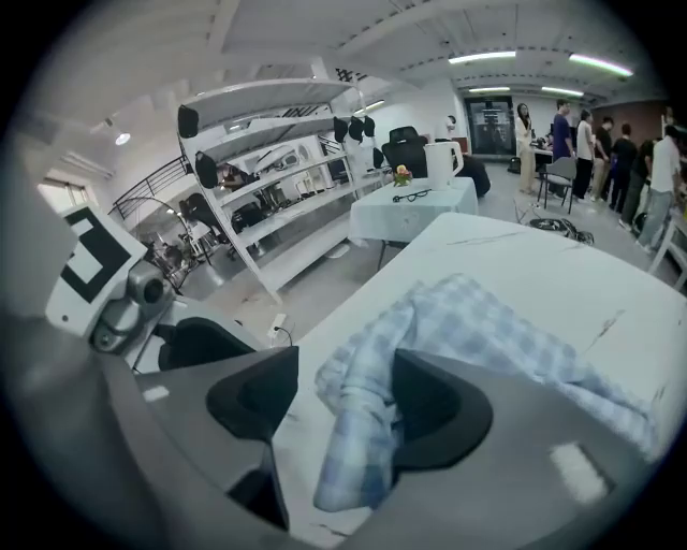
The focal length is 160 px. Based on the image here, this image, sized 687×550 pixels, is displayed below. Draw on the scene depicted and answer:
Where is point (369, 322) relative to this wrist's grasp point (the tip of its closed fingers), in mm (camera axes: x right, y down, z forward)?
(34, 10, 78)

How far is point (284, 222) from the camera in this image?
4.388 feet

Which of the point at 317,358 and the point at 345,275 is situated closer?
the point at 317,358

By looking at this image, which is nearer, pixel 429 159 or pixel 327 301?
pixel 429 159

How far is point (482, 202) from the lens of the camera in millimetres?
1918

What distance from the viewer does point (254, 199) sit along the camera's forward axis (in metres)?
2.235

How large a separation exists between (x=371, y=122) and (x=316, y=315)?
2237 millimetres

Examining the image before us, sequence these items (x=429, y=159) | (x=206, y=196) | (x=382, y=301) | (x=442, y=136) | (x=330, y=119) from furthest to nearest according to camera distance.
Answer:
(x=442, y=136), (x=330, y=119), (x=206, y=196), (x=429, y=159), (x=382, y=301)

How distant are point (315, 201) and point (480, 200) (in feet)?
8.163

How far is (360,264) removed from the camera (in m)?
1.602

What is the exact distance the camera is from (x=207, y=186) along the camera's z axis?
82.8 cm

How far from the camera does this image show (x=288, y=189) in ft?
15.306

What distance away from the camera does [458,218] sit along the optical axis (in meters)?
0.305

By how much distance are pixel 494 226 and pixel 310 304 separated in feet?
4.377

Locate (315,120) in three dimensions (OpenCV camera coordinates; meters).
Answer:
(-0.317, -1.475, 1.247)

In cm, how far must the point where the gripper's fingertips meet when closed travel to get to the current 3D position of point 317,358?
8.2

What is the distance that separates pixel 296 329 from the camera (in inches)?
47.04

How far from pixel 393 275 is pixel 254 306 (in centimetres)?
175.4

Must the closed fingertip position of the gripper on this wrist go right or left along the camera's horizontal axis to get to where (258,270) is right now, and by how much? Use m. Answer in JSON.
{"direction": "left", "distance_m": 0.756}

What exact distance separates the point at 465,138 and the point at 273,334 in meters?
5.959

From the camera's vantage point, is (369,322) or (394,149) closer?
(369,322)

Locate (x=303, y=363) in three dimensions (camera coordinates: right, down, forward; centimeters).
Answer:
(-5.0, 10.8, 16.7)

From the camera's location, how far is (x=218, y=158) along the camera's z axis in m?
1.088

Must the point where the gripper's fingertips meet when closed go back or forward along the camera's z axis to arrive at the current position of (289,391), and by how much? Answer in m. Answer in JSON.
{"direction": "back", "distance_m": 0.032}

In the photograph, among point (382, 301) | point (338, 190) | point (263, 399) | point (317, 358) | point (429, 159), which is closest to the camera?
point (263, 399)

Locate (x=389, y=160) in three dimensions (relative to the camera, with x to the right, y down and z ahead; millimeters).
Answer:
(498, -1294, 1671)

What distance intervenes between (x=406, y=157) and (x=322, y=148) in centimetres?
327.9
